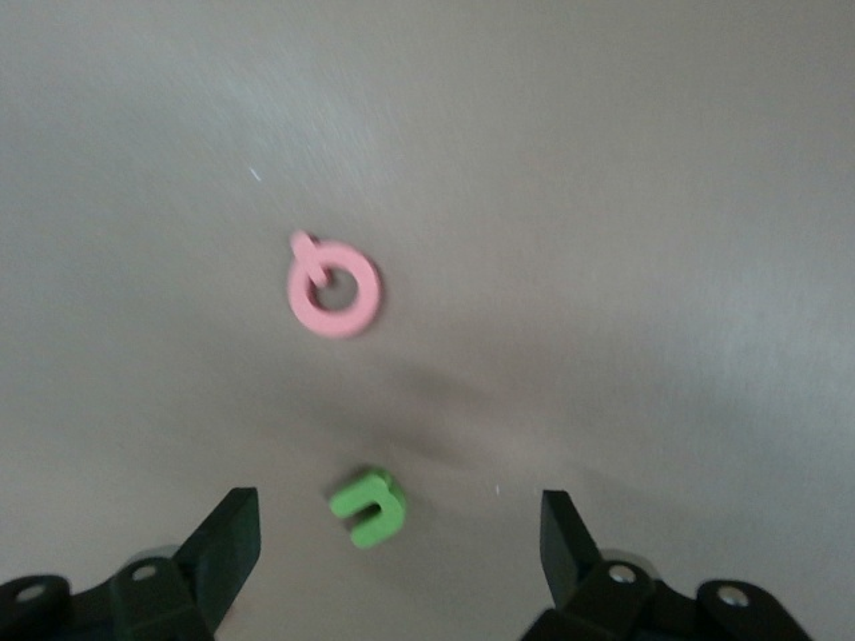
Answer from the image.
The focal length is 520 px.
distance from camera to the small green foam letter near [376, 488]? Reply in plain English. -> Roughly 19.2 centimeters.
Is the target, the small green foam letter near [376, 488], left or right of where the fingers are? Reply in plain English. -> The answer is left.
